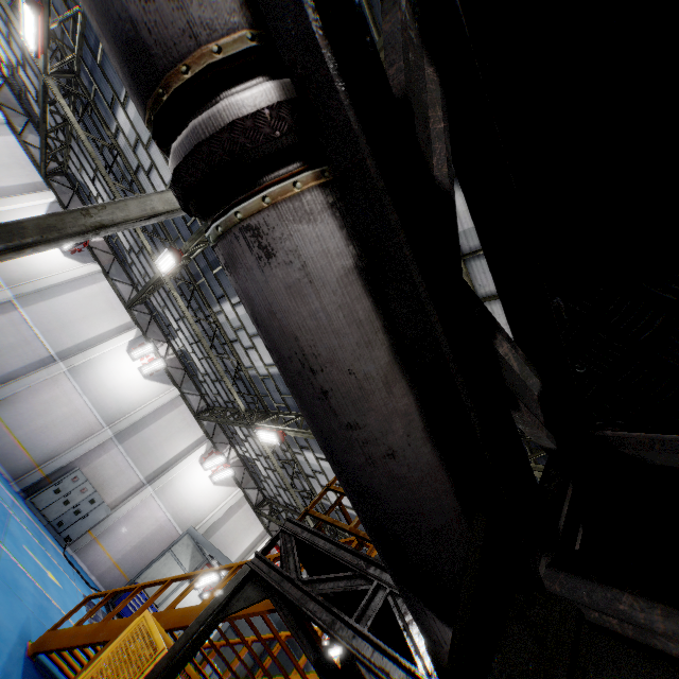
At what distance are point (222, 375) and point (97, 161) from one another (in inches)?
367

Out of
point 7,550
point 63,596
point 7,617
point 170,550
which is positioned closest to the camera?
point 7,617

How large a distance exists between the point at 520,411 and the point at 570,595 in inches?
21.9

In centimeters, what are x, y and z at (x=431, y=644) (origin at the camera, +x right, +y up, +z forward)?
(35, -115, 129)

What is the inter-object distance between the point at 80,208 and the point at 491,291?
7.49m

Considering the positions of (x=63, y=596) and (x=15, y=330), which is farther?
(x=15, y=330)

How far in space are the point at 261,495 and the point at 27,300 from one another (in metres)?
17.5

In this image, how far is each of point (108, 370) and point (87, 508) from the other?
6.85 metres

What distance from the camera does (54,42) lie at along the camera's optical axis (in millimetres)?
12258

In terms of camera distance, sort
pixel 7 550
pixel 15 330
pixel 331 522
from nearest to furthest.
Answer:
pixel 331 522, pixel 7 550, pixel 15 330

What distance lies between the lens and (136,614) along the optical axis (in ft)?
22.9

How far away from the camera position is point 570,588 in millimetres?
1037

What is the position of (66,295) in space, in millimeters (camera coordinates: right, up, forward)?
(-14195, 2288, 17641)

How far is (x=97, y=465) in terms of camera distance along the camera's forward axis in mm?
17641

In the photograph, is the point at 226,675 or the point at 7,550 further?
the point at 7,550

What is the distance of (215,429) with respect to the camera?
21.9m

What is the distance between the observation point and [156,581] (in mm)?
7594

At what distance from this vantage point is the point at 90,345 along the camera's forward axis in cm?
1808

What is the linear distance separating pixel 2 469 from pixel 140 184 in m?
14.3

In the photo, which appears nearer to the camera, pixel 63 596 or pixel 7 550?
pixel 7 550

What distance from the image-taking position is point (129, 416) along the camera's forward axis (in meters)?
18.7

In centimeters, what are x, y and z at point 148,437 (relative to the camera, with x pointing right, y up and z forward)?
(-1088, -558, 1930)

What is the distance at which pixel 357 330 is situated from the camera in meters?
0.87
